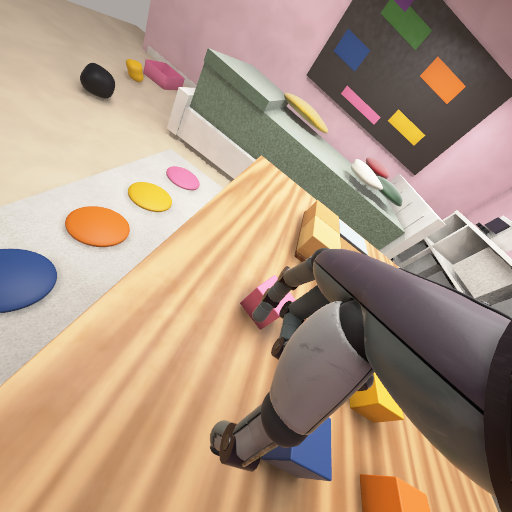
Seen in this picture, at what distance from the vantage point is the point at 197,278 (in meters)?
0.336

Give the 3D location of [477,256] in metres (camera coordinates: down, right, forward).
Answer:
(0.004, 1.842, 1.762)

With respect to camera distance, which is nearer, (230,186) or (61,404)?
(61,404)

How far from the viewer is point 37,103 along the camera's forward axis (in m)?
1.400

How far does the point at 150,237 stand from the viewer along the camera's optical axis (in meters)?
1.243

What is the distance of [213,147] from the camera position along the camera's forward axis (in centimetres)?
202.8

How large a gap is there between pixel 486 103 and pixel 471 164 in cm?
70.2

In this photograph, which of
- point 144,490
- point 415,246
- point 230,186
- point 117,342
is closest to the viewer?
point 144,490

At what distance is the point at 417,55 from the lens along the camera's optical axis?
7.846 ft

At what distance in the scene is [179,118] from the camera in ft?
6.357

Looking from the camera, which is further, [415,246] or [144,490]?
[415,246]

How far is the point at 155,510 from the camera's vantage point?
178 mm

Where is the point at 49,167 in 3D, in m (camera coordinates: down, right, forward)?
(-0.491, -1.147, 1.176)

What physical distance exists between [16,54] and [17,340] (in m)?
2.191

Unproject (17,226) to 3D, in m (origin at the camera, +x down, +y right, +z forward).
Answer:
(-0.127, -1.025, 0.911)

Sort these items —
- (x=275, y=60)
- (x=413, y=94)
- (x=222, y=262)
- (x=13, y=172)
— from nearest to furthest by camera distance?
(x=222, y=262) → (x=13, y=172) → (x=413, y=94) → (x=275, y=60)

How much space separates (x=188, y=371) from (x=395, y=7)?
3.733m

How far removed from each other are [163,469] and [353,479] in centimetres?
25.5

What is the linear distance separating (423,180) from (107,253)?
3.948 metres

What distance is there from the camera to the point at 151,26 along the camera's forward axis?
2.902 meters

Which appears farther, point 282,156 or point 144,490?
point 282,156

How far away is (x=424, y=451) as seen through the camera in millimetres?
383

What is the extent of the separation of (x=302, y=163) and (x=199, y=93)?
1.087 m
